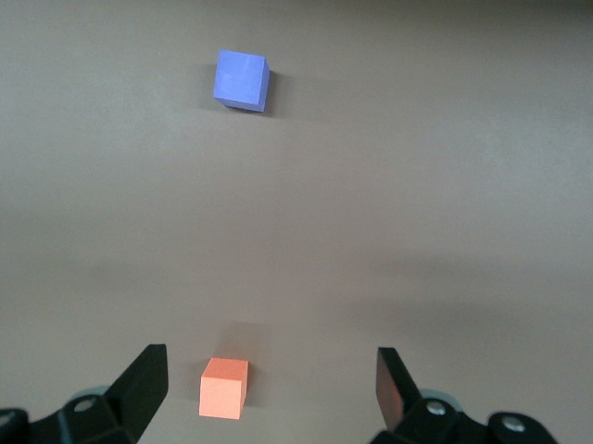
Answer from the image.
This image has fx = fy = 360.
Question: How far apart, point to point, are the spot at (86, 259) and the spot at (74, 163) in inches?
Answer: 5.9 inches

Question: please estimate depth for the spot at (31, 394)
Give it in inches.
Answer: 23.4 inches

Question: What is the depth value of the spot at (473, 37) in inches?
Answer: 19.6 inches

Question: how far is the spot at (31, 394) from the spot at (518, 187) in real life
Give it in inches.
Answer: 33.3 inches

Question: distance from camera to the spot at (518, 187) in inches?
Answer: 20.8 inches

